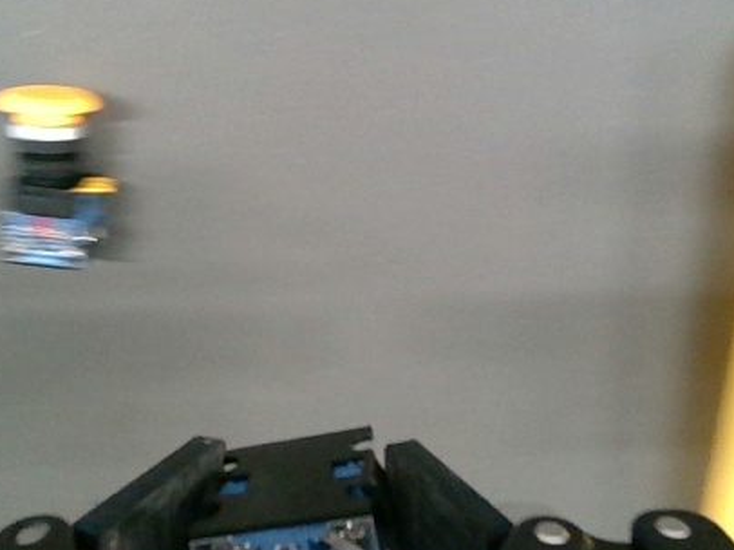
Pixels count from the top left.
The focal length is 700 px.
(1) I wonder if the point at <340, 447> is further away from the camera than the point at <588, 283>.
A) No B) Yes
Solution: A) No
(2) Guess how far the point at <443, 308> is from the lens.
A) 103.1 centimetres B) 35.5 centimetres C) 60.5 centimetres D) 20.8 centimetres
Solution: B) 35.5 centimetres
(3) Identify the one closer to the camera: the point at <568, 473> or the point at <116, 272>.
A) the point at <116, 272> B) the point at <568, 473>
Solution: A) the point at <116, 272>
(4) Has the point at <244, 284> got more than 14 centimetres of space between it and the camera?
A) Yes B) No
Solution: A) Yes
